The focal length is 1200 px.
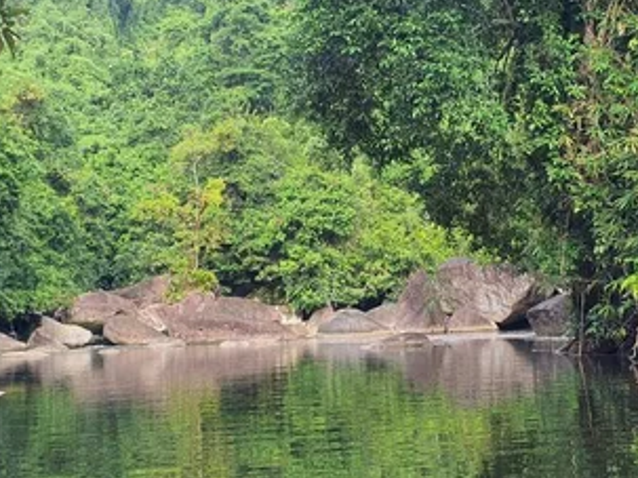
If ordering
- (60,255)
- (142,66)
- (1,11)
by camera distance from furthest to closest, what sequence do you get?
(142,66)
(60,255)
(1,11)

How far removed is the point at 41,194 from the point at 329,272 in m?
10.0

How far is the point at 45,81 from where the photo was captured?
58.3 metres

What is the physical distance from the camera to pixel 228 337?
128 ft

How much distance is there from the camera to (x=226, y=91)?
53.1 metres

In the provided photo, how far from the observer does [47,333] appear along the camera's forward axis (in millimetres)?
37895

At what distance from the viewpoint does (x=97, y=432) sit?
1247cm

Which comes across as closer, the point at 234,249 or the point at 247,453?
the point at 247,453

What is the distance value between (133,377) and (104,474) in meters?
12.7

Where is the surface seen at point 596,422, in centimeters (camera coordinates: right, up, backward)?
(249, -164, -1059)

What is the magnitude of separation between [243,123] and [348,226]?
21.8 ft

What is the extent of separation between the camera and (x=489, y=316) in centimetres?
3577

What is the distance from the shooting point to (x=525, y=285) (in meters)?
35.3

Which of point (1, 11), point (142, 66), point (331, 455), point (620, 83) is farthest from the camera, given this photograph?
point (142, 66)

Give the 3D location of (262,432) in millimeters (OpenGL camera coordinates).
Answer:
(-545, -1870, -11630)

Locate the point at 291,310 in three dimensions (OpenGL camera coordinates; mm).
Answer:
(-953, -2515, -42218)

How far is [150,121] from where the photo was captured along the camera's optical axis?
5267 cm

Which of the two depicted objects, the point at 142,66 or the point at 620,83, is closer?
the point at 620,83

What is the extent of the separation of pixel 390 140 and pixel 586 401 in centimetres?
829

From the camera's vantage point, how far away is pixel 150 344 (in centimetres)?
3810

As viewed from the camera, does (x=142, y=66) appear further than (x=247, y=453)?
Yes

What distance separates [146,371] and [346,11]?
9333mm

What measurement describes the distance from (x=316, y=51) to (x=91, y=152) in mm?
34496
